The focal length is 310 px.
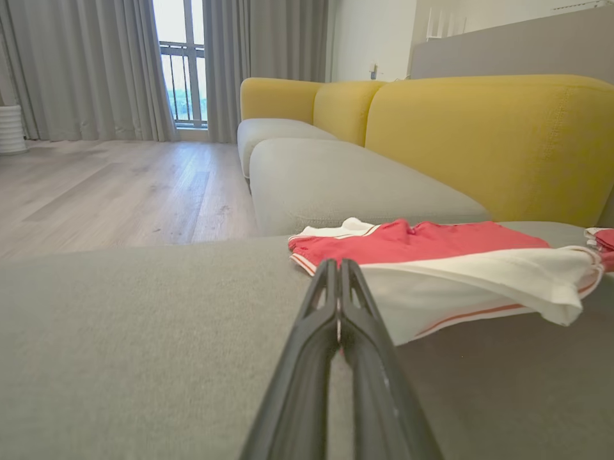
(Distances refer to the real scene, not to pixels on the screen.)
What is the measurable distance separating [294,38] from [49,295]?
3.642m

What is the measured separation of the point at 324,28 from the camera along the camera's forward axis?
334.5 cm

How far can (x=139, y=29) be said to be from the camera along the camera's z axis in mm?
3057

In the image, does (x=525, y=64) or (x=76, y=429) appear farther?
(x=525, y=64)

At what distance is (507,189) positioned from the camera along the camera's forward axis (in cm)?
76.7

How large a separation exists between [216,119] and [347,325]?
372.4cm

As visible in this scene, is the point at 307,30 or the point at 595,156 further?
the point at 307,30

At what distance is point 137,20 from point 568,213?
3.722 m

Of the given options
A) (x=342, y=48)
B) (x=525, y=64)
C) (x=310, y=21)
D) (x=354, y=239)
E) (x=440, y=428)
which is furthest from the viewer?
(x=310, y=21)

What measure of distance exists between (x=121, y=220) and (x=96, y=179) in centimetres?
79.2

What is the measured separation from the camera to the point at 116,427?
194 mm

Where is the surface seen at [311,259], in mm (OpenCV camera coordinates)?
(5, 35, 364)

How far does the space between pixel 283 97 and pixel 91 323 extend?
2642 millimetres

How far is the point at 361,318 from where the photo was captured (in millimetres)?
77

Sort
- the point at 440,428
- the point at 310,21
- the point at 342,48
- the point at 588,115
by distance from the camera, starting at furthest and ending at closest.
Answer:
the point at 310,21, the point at 342,48, the point at 588,115, the point at 440,428

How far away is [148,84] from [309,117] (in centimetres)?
172.1

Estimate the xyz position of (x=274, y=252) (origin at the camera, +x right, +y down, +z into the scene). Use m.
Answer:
(-0.042, 0.029, 0.412)

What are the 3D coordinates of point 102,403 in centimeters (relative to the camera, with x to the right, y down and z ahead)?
(-13.6, 11.5, 20.9)

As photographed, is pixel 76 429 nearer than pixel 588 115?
Yes

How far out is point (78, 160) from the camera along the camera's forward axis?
8.121 ft

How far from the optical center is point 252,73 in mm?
3373

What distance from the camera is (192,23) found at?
3215 millimetres

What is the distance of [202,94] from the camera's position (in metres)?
3.476
